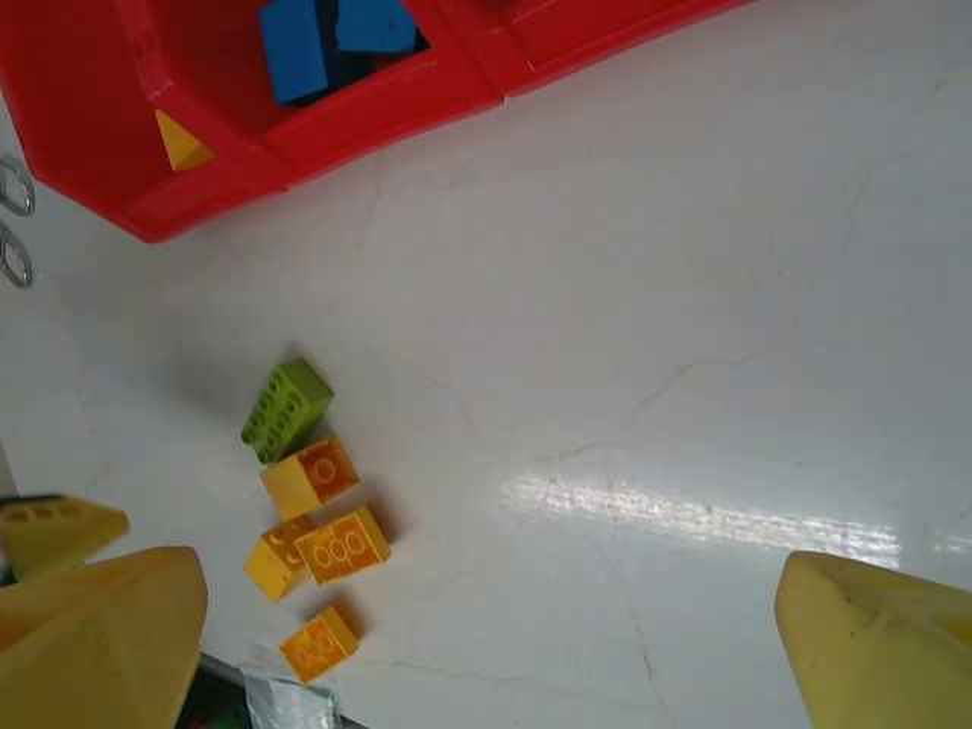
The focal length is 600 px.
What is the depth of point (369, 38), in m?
0.228
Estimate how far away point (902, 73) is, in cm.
17.7
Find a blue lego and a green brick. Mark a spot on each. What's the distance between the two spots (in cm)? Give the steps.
Blue lego: at (309, 67), depth ≈ 24.5 cm
Green brick: at (295, 398), depth ≈ 32.3 cm
Gap in the image plane ≈ 14.4 cm
Depth gap = 32.3 - 24.5 = 7.8 cm
Total distance = √(gap in the image plane² + depth gap²) = √(14.4² + 7.8²) = 16.4 cm
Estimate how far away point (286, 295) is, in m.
0.337
